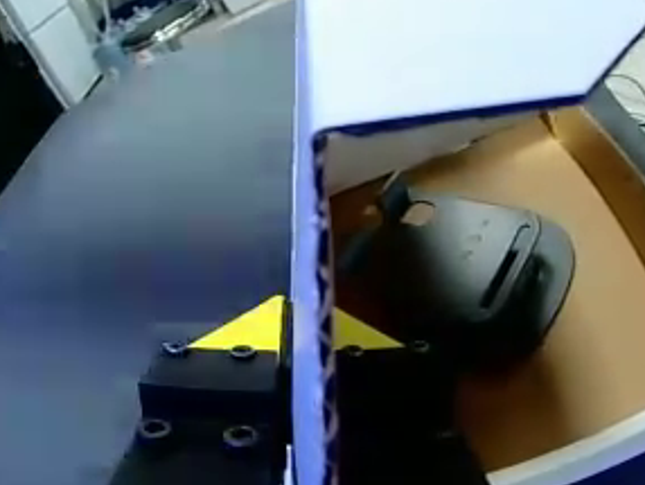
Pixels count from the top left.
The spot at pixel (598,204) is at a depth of 19.5 cm.
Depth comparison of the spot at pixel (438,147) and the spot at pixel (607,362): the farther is the spot at pixel (438,147).
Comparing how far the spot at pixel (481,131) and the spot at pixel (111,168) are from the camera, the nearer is the spot at pixel (481,131).
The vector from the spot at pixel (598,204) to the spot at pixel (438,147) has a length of 9.7 cm.
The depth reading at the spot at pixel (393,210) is 22.0 cm.
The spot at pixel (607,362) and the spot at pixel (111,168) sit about 45.9 cm from each other.
